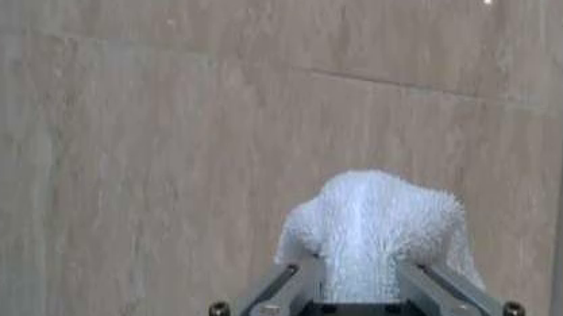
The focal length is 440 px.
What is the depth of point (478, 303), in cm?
13.3
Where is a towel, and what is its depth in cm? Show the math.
Pixel: (370, 220)
Endpoints: (281, 237), (467, 237)
Size in the image = 467 − 281 = 186 px
Physical size ≈ 7.7 cm
Distance from the camera = focal length × physical size / size in the image = 440 × 7.7 / 186 = 18.2 cm
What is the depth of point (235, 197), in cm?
34.9
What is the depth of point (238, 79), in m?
0.350
